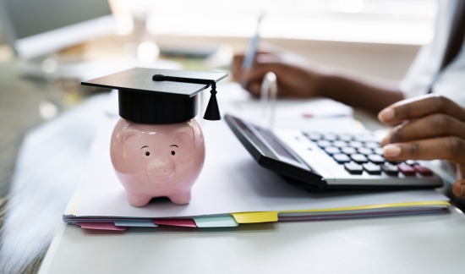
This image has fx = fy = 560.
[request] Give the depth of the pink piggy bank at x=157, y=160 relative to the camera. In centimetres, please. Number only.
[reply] 39.8
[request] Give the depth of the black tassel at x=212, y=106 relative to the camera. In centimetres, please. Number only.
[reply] 40.8
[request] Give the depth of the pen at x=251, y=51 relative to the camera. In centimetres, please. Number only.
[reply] 77.4
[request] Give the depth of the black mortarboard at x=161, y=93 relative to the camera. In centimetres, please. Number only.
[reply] 37.7
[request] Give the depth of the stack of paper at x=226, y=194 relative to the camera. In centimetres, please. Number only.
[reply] 44.9
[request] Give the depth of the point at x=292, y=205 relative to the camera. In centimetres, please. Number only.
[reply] 43.7
